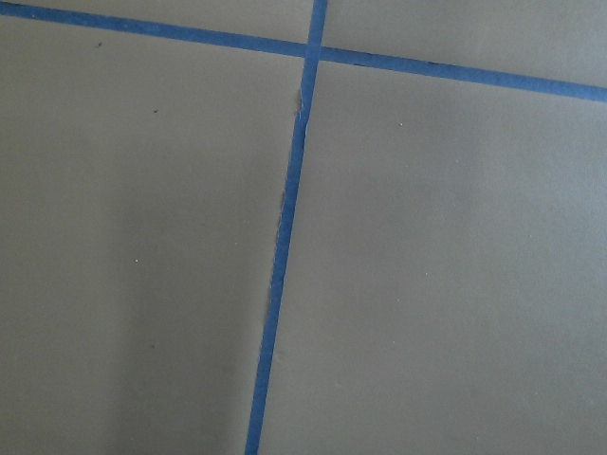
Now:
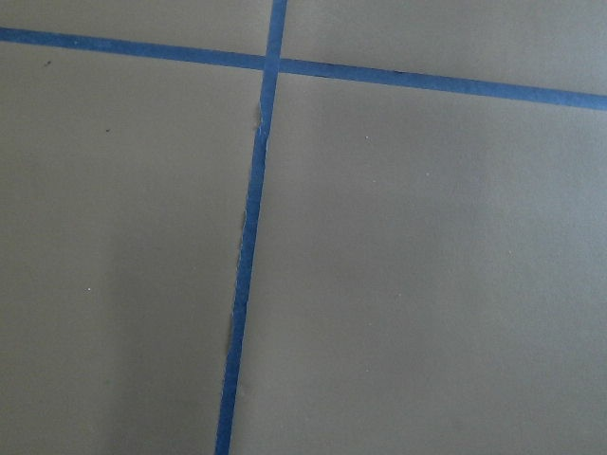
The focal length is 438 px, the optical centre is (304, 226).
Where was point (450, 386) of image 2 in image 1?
[469, 357]
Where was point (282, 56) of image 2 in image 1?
[323, 44]
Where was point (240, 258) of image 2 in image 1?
[278, 235]
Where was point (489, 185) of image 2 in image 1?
[514, 173]
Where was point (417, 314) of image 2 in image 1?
[442, 291]
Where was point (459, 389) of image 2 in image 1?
[477, 360]
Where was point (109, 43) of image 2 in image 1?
[158, 27]
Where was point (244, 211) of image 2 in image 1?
[283, 192]
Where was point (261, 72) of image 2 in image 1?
[302, 59]
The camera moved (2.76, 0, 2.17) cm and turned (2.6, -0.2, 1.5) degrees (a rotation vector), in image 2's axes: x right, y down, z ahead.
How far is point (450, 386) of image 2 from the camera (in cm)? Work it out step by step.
Same point in image 1: (469, 357)
Lens distortion: small
Corrected for the turn = (469, 357) rotated by (-2.6, 0.2, -1.5) degrees = (477, 375)
Shift in x = 477 - 450 = 27 px
Pixels from centre = 477 - 304 = 173 px
Depth = (focal length · move right - pixels from centre · move ahead) / shift = (438 · 2.76 - 173 · 2.17) / 27 = (1208.88 - 375.41) / 27 = 833.47 / 27 = 30.9 cm
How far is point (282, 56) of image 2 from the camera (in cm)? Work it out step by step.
Same point in image 1: (323, 44)
Lens distortion: small
Corrected for the turn = (323, 44) rotated by (-2.6, 0.2, -1.5) degrees = (320, 66)
Shift in x = 320 - 282 = 38 px
Pixels from centre = 320 - 304 = 16 px
Depth = (focal length · move right - pixels from centre · move ahead) / shift = (438 · 2.76 - 16 · 2.17) / 38 = (1208.88 - 34.72) / 38 = 1174.16 / 38 = 30.9 cm
